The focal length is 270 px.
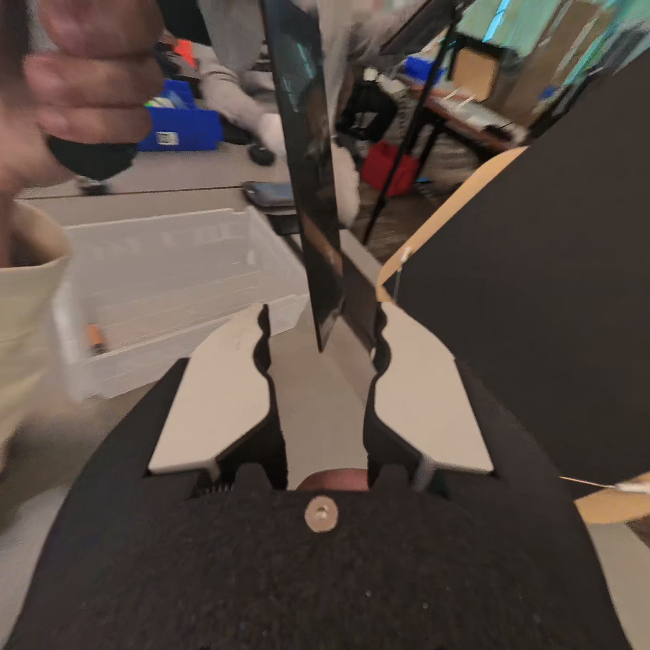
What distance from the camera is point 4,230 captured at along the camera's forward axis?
0.161 metres

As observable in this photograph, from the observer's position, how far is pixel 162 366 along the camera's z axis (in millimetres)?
339

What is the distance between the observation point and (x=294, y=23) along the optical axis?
0.096 m

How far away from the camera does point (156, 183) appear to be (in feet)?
2.061

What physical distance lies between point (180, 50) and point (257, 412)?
2136 mm

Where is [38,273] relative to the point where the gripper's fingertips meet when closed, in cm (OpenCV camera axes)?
(-16.8, -2.1, 1.7)

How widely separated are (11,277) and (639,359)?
0.448m

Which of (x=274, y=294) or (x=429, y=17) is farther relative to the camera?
(x=429, y=17)

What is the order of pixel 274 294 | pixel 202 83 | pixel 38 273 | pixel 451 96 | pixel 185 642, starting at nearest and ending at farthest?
1. pixel 185 642
2. pixel 38 273
3. pixel 274 294
4. pixel 202 83
5. pixel 451 96

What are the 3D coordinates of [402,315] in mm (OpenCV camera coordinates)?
(32, -4, 115)

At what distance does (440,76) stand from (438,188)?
89.5cm

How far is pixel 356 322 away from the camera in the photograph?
508 millimetres

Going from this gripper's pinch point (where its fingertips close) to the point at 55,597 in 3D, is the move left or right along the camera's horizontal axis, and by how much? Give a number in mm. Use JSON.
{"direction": "left", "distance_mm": 42}

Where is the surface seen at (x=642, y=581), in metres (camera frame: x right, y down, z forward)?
(0.409, 0.331, 0.352)

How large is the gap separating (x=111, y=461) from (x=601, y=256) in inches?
14.53

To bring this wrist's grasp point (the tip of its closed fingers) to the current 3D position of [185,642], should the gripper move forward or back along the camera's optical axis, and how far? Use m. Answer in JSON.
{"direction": "back", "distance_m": 0.107}

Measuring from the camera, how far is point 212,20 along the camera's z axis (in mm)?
132

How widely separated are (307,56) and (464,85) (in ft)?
9.274

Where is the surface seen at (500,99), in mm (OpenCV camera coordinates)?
(2794, -3585, 4333)

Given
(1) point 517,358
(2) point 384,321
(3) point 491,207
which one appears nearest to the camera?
(2) point 384,321

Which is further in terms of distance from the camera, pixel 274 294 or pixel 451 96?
pixel 451 96

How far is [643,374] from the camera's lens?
0.745 ft

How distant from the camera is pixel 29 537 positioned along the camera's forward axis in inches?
9.69

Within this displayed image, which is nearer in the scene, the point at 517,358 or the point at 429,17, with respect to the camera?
the point at 517,358

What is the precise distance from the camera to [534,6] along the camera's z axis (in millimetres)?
4550

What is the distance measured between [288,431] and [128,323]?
10.97 inches

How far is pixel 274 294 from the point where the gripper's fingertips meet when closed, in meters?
0.364
